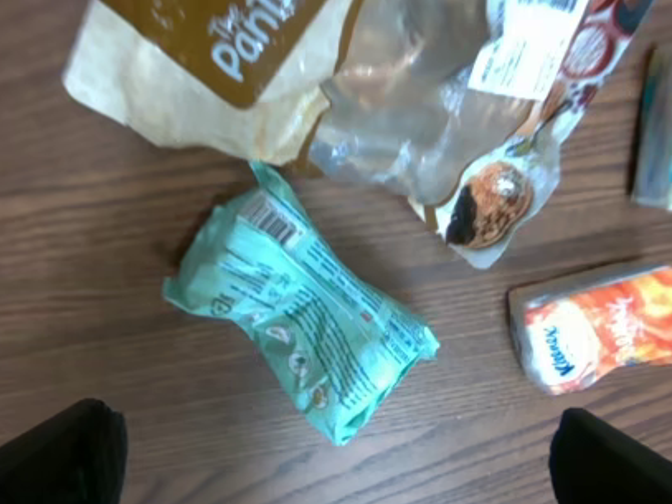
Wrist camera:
Q1. What depth does the camera see the point at (408,98) at? Use centimeters. Number only.
A1. 19.6

Q2. What depth does the camera see the point at (568,293) at? Use centimeters. Number only.
A2. 25.2

Q3. What depth does the camera see the point at (298,45) at? Use centimeters. Number only.
A3. 18.6

Q4. What depth does the camera see the point at (459,45) at? Use centimeters. Number only.
A4. 18.7

Q5. What depth does the camera see the point at (55,162) at? Use centimeters. Number only.
A5. 24.4

Q6. What depth does the camera see the point at (96,470) at? Use centimeters. Number only.
A6. 9.0

